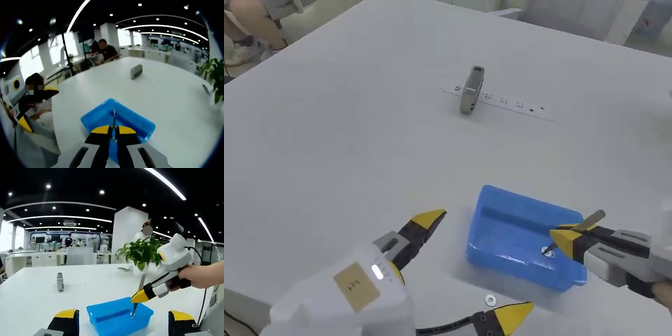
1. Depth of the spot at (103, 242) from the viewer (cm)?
about 514.6 cm
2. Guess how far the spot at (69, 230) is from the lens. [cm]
about 502.8 cm
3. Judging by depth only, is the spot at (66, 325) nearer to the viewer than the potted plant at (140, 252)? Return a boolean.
true
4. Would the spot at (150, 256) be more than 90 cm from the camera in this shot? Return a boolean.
false
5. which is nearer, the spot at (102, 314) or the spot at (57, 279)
the spot at (102, 314)
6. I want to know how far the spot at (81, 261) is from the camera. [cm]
about 169.4 cm
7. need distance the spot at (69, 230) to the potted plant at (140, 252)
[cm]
about 517.4 cm
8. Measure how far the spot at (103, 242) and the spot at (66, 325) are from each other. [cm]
about 513.1 cm
